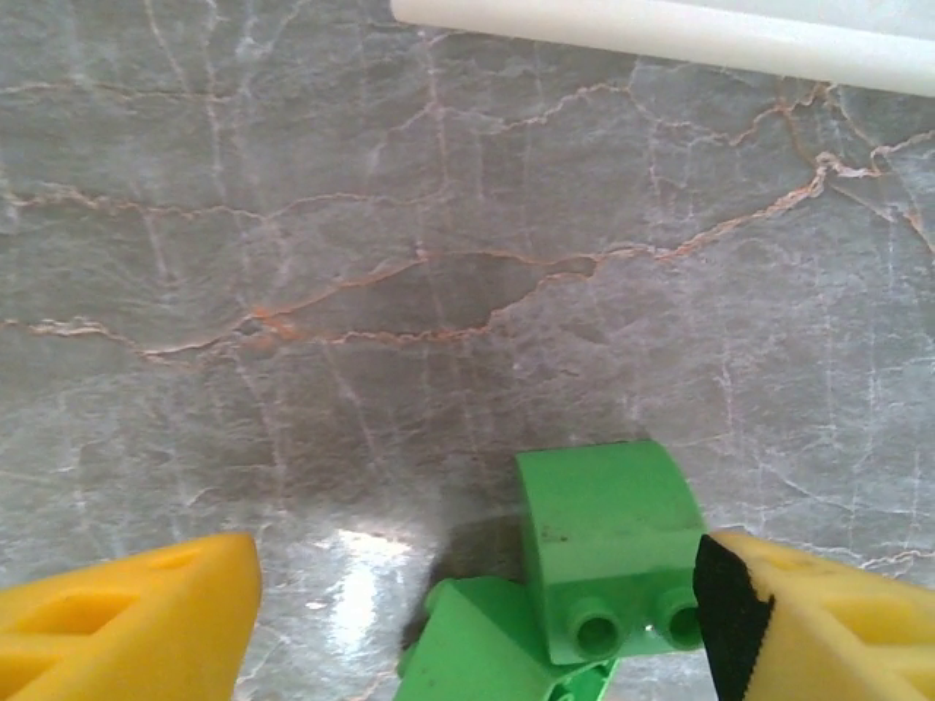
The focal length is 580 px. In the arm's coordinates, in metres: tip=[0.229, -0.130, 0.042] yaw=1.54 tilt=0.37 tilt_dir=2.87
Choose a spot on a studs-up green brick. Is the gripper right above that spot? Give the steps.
Studs-up green brick: at (615, 525)
Going straight down, the gripper lands at: (454, 495)
Gap right in the picture: about 0.027 m
Gap up in the picture: about 0.003 m
Picture right, in the arm's axes = (cos(yaw), sin(yaw)) = (cos(1.54), sin(1.54)) = (0.031, 1.000)
Picture up, in the arm's axes = (-sin(yaw), cos(yaw)) = (-1.000, 0.031)
Move = gap right * picture right + gap up * picture up = 0.027 * (0.031, 1.000) + 0.003 * (-1.000, 0.031) = (-0.002, 0.027) m
Goal = tip + move = (0.229, -0.130) + (-0.002, 0.027) = (0.227, -0.103) m
Length of the move = sqrt((-0.002)^2 + 0.027^2) = 0.027 m
Lined up (within 0.02 m)? 0.027 >= 0.02, so no
